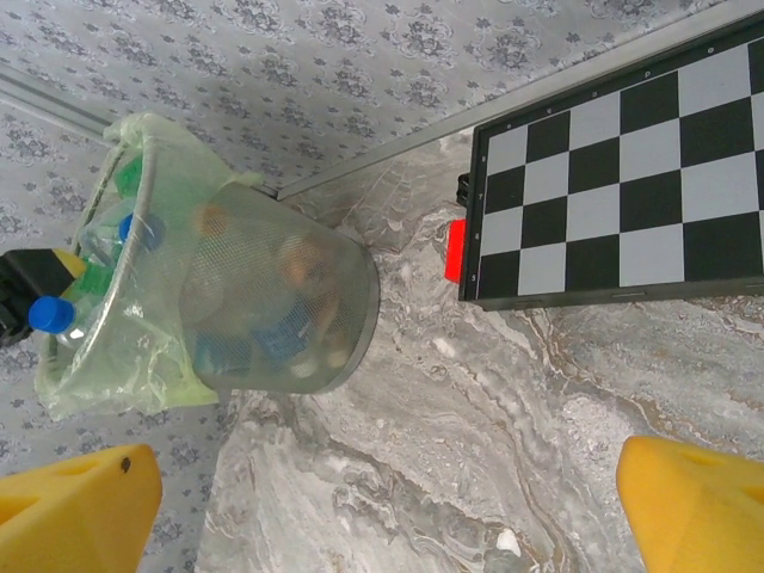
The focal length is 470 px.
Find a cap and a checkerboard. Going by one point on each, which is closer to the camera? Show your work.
Cap: at (51, 313), depth ≈ 39.6 cm
Checkerboard: at (618, 190), depth ≈ 34.0 cm
Compare the depths: 34.0 < 39.6
Answer: checkerboard
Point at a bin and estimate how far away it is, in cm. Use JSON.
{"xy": [253, 297], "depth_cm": 43.1}
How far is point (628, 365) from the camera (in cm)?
34.1
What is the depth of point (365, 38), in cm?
48.0
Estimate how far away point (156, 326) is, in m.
0.373
